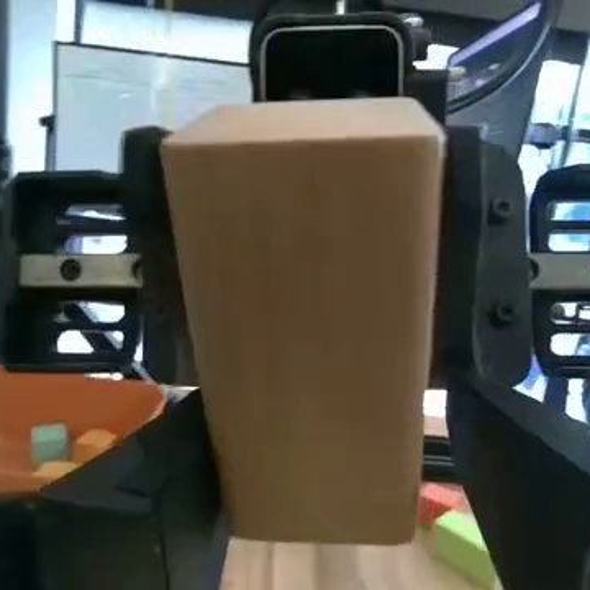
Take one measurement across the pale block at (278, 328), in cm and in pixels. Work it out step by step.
Real span ≈ 3.3 cm
Endpoints: (191, 334), (433, 320)
Apparent span = sqrt((433 - 191)^2 + (334 - 320)^2) = 242 px
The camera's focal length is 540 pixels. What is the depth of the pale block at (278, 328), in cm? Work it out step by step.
Distance = focal length * real span / apparent span = 540 * 3.3 / 242 = 7.4 cm
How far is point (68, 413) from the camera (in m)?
0.520
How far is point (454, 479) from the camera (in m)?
0.574
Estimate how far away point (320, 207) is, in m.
0.064
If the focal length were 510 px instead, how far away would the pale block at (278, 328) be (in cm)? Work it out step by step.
Distance = focal length * real span / apparent span = 510 * 3.3 / 242 = 7.0 cm
